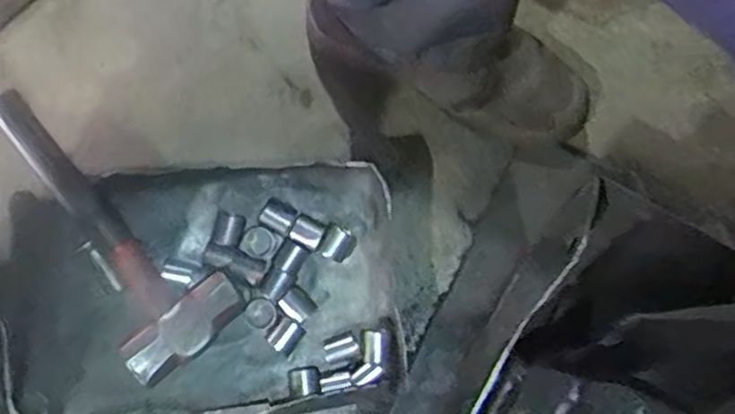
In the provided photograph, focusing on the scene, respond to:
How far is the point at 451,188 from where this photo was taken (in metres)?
0.594

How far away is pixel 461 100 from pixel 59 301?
378 millimetres

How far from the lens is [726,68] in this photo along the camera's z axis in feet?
1.824

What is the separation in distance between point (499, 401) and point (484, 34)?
268mm

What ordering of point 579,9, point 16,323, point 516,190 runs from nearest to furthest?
point 16,323 → point 516,190 → point 579,9

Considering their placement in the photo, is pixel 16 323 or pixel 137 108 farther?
pixel 137 108

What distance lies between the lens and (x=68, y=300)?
539 millimetres

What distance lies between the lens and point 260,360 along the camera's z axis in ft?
1.798

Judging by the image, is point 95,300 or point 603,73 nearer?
point 95,300

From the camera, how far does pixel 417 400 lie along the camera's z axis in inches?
21.18

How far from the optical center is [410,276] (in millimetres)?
573

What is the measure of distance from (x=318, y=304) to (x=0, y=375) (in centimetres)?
24.6

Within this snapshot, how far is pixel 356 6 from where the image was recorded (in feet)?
1.581

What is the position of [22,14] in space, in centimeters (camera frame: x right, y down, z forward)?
(-32.9, -18.3, 62.2)

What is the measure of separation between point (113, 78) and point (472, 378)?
0.426 m

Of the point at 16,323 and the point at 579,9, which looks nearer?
the point at 16,323

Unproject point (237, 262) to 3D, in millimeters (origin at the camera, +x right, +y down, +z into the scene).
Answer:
(-109, 46, 550)

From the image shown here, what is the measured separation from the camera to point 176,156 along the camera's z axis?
23.83 inches

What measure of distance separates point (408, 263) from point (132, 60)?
0.327 meters

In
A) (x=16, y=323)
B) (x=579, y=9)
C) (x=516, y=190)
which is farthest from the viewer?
(x=579, y=9)

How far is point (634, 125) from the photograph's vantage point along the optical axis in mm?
614

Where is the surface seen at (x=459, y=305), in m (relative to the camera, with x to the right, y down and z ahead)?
(0.078, 0.084, 0.557)

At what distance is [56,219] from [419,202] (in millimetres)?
319
